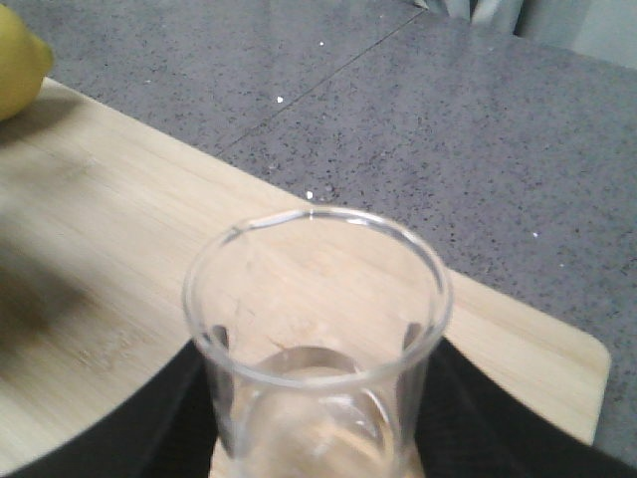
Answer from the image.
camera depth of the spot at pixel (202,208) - 22.7 cm
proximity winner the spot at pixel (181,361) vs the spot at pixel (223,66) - the spot at pixel (181,361)
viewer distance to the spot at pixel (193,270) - 12.4 cm
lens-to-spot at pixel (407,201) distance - 26.7 cm
